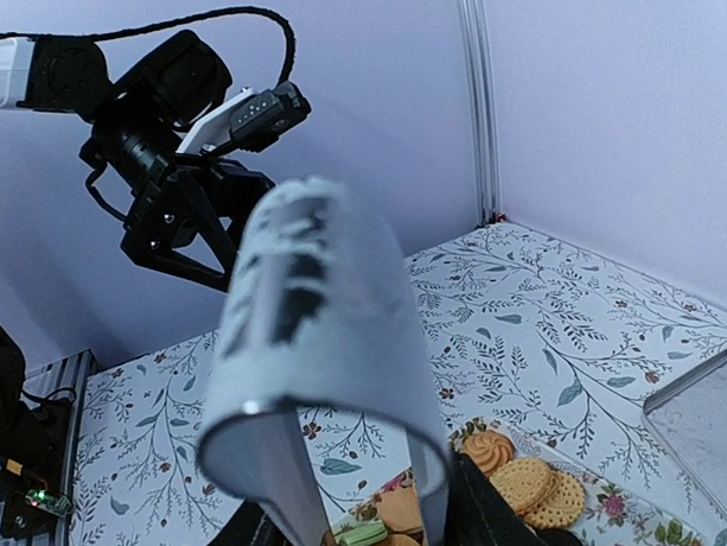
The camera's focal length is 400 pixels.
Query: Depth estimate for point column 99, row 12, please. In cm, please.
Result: About 35.9 centimeters from the camera.
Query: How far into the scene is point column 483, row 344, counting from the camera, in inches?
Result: The depth is 15.9 inches.
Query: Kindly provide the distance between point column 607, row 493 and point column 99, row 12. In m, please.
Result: Estimated: 0.708 meters.
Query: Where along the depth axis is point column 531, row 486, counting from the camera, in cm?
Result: Looks like 22.2 centimeters.
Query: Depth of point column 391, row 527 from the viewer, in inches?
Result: Close to 8.7 inches.
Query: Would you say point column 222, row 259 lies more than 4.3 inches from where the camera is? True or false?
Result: true
